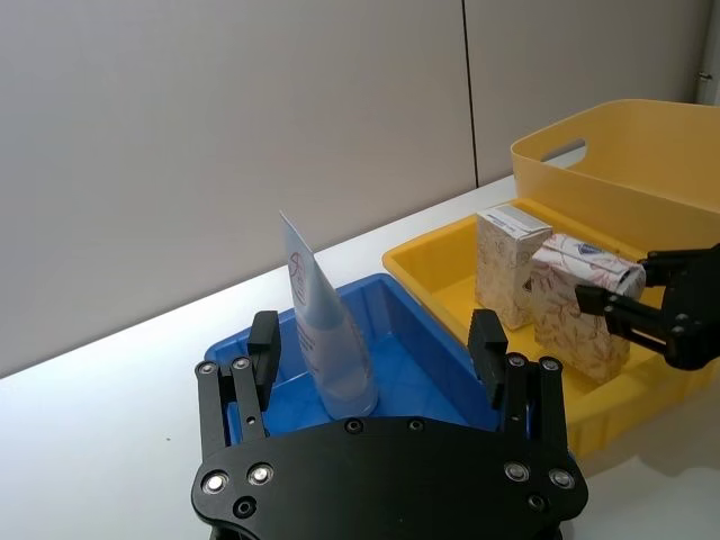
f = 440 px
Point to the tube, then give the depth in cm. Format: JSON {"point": [326, 332], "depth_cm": 27.4}
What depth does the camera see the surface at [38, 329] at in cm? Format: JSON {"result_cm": 47.4}
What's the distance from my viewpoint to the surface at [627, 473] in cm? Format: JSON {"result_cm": 28.9}
